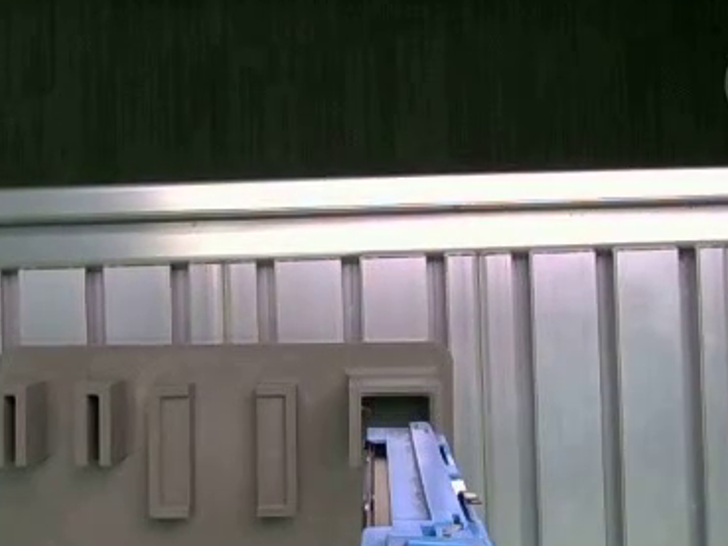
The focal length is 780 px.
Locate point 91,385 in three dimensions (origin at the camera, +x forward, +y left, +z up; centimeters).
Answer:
(33.5, 11.6, -4.8)

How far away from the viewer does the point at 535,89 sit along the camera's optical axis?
1.187 meters

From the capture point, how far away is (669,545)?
36.5cm

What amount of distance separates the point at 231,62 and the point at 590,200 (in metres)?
0.910

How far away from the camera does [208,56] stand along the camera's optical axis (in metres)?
1.176

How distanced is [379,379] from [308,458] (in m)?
0.051

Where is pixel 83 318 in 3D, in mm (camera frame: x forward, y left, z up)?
(363, 130, -21)

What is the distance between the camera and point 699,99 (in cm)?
119.4

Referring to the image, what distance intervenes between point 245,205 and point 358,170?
0.821 meters

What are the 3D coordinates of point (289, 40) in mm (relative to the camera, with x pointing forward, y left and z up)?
(1180, 113, 353)

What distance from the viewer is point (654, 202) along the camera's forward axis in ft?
1.205

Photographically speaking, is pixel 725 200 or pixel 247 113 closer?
pixel 725 200

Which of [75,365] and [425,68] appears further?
[425,68]

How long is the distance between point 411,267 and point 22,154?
978 millimetres

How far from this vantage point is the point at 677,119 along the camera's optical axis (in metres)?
1.192

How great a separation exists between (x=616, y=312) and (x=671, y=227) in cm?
4.9

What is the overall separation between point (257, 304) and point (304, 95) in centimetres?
86.1

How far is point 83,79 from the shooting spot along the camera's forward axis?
1.173m

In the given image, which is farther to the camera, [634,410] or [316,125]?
[316,125]

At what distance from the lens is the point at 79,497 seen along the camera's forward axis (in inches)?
13.98

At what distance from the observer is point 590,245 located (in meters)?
0.367
